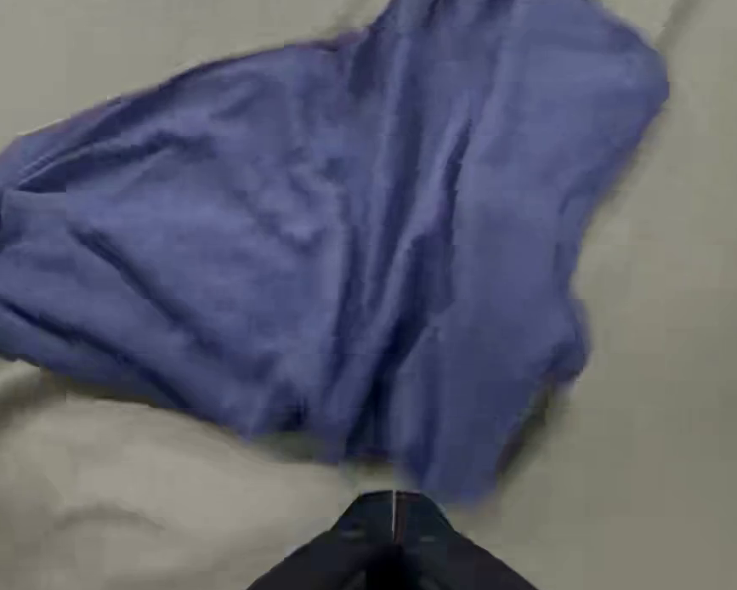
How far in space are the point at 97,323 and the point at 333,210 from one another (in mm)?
138

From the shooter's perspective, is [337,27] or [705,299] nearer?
[705,299]

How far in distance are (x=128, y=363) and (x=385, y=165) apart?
6.56 inches

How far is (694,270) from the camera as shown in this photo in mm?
197

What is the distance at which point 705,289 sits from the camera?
192mm

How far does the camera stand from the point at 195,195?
0.858 ft

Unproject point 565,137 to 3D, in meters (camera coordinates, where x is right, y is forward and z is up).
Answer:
(0.108, 0.243, 0.087)

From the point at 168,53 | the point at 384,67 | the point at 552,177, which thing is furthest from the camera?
the point at 168,53

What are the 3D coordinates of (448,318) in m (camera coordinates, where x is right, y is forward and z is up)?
(0.034, 0.206, -0.010)

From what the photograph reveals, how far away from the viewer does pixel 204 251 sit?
239 millimetres

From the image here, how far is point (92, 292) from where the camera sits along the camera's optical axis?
0.792 ft

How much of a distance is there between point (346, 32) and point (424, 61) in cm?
7.5

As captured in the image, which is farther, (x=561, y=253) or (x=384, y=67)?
(x=384, y=67)

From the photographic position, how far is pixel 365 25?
1.050 ft

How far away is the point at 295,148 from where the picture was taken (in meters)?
0.267

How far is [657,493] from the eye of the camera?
16.6 cm

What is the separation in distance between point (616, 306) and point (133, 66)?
395 millimetres

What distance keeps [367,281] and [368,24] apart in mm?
218

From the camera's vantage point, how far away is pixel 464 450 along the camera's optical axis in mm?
186

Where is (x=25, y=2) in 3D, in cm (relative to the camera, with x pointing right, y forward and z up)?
(-55.0, 55.0, 46.2)

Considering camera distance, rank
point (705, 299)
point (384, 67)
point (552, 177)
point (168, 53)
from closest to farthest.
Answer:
point (705, 299) < point (552, 177) < point (384, 67) < point (168, 53)

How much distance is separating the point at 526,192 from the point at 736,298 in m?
0.118
